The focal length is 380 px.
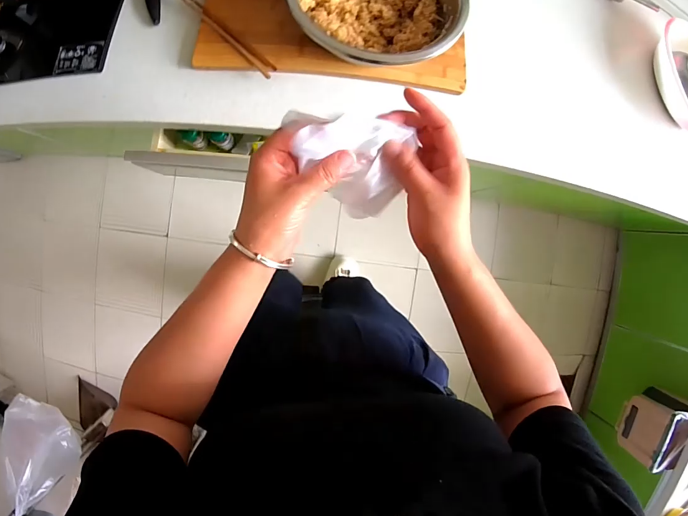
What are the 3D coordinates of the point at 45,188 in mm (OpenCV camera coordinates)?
(-1153, -264, 1134)

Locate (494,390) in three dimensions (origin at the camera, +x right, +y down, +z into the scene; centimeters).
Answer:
(15.9, 13.9, 36.3)

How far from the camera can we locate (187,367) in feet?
0.988

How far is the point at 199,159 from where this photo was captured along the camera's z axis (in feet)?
2.148

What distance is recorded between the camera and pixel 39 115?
0.540 meters

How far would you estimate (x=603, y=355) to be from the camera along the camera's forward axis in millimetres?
1349

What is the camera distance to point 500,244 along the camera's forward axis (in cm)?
137.4

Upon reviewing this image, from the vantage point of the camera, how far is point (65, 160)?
1.151 m

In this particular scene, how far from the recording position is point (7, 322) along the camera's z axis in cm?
112.2

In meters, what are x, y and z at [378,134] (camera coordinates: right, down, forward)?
(0.028, -0.096, 0.286)

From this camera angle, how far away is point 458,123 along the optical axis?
0.559m

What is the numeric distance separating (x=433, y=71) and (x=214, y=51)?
34.3 centimetres

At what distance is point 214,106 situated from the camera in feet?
1.751
